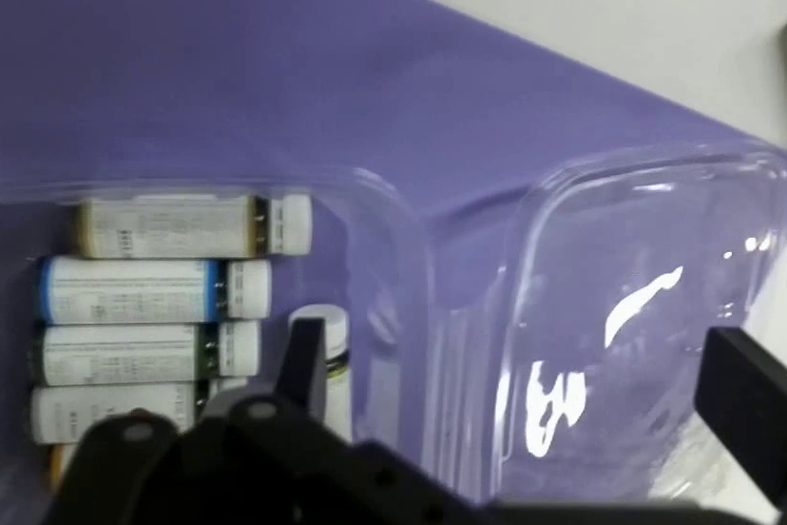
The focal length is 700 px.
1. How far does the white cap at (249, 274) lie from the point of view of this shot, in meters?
0.245 meters.
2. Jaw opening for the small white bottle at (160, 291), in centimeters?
2.1 centimeters.
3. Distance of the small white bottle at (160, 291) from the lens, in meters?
0.236 meters.
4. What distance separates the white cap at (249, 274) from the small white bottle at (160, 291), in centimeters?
3.0 centimeters.
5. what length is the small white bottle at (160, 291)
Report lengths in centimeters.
7.5 centimeters.
